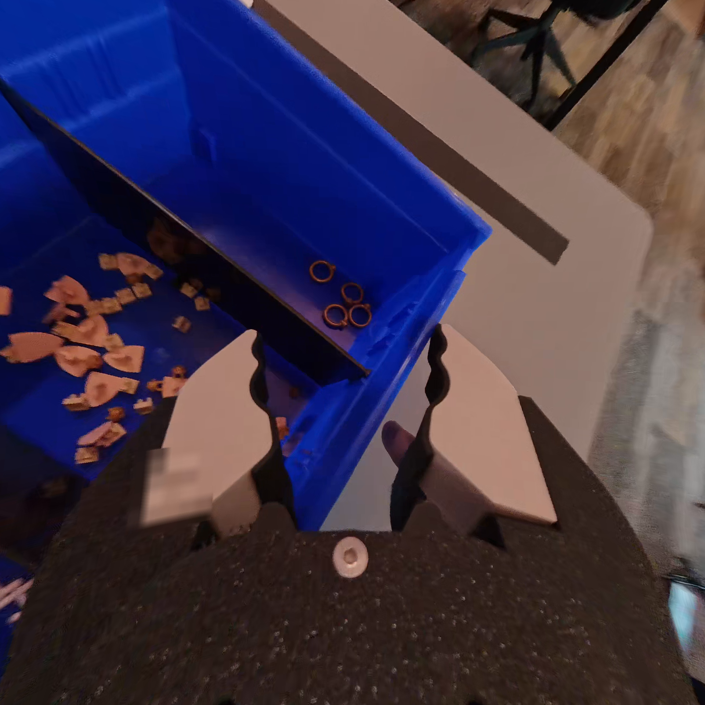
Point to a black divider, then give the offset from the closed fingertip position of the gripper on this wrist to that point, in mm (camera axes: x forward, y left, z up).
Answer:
(213, 259), offset (-6, 62, 32)

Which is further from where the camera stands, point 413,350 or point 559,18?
point 559,18

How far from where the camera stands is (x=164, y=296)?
18.7cm

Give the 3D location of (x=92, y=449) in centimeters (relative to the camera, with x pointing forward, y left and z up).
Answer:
(15.4, 13.5, -5.1)

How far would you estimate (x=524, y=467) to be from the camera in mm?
68

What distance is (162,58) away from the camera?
17.0 centimetres

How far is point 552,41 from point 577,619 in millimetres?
2435

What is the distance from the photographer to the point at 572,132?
5.459 feet

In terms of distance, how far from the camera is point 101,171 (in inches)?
5.26

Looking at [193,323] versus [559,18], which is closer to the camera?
[193,323]

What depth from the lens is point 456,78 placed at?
1.172 ft

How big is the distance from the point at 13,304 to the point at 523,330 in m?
0.364

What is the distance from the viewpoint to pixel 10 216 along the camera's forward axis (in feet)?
0.507

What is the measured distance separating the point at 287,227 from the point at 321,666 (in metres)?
0.235

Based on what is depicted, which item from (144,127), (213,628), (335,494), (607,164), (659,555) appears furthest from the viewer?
(607,164)

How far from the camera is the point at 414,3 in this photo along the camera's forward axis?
5.216 ft

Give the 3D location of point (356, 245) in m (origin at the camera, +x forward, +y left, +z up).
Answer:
(0.202, -0.003, 0.073)

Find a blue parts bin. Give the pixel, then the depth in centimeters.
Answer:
(400, 366), 12.5 centimeters

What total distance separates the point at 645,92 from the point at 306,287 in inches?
128.04
